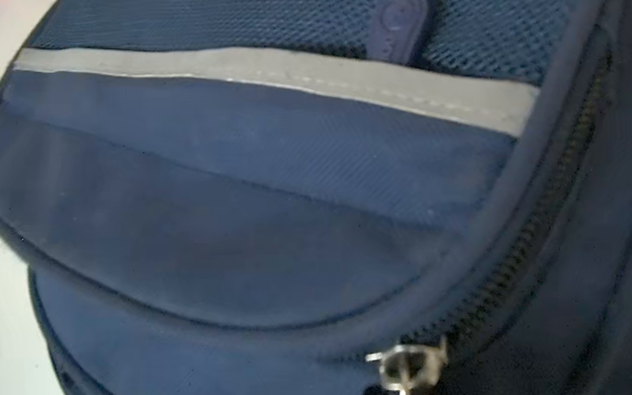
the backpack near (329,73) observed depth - 0.110 m
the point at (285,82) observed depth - 0.118 m
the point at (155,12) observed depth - 0.177 m
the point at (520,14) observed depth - 0.090 m
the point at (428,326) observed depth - 0.095 m
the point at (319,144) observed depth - 0.108 m
